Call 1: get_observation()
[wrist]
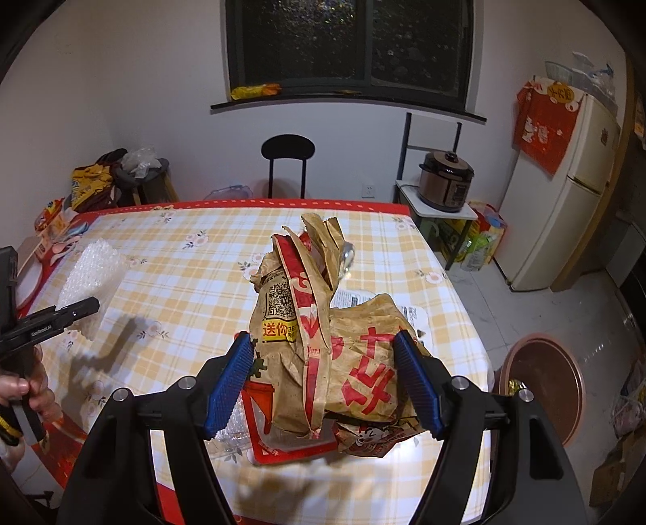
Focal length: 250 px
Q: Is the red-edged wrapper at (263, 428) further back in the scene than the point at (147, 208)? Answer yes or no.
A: no
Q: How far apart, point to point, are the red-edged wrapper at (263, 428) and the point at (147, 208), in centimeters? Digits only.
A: 76.3
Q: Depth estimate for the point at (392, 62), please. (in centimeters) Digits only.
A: 101.4
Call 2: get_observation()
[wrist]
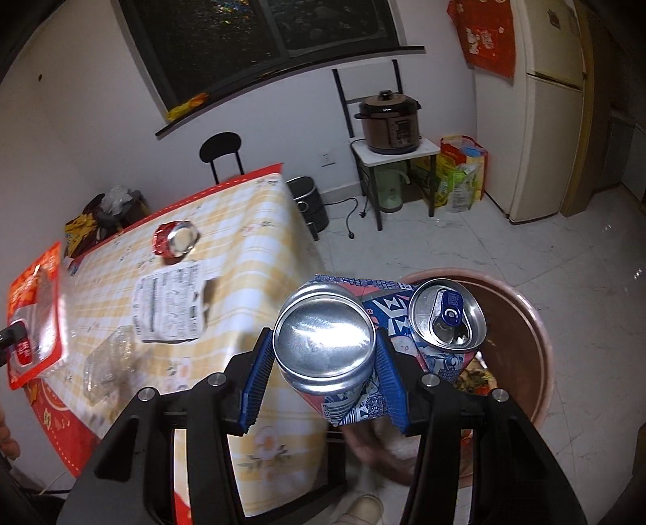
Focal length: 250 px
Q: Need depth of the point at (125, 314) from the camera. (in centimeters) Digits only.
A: 38.1
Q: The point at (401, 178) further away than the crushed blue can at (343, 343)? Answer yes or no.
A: yes
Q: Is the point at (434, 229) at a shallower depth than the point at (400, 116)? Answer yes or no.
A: no
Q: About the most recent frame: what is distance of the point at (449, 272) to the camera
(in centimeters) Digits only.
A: 28.7
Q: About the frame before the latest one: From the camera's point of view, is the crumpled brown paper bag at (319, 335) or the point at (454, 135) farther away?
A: point at (454, 135)
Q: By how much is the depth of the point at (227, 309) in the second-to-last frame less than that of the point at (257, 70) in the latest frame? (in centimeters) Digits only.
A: 63.8
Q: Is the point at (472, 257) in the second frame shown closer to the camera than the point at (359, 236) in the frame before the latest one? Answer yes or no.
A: no
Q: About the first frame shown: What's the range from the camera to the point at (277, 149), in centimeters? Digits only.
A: 100.2
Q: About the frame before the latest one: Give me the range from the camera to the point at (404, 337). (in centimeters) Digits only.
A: 10.7
